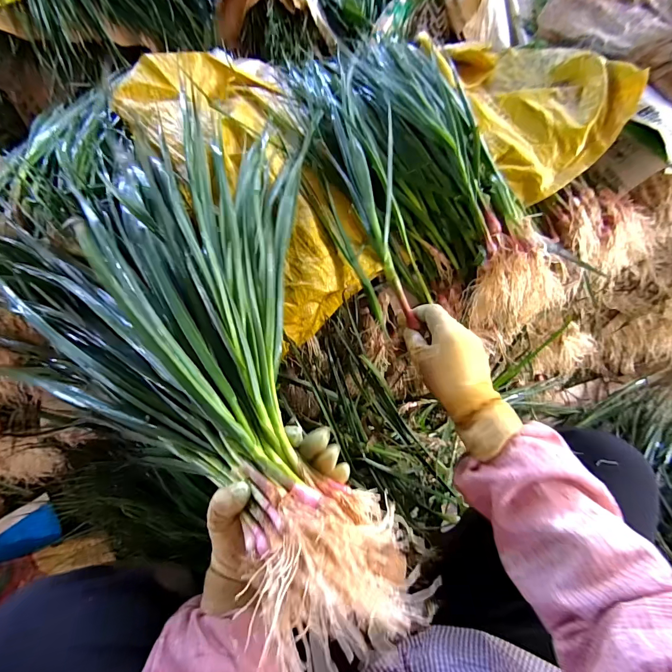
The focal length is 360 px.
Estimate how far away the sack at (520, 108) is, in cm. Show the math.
Edges: (443, 74), (648, 74)
True size ≈ 33.4 cm
Apparent size = 648 - 443 = 205 px
Depth = focal length * true size / apparent size = 360 * 33.4 / 205 = 58.7 cm
